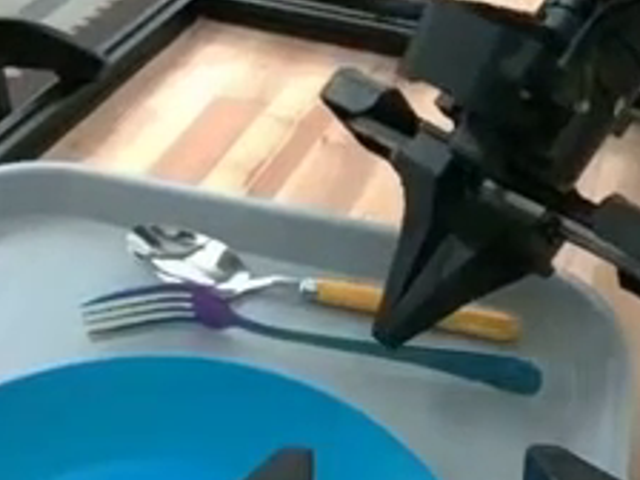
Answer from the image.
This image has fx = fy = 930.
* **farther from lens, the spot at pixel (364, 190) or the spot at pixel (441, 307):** the spot at pixel (364, 190)
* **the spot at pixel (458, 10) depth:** 35.4 cm
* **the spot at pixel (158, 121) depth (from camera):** 59.7 cm
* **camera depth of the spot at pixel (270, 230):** 47.9 cm
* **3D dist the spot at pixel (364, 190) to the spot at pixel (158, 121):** 14.6 cm
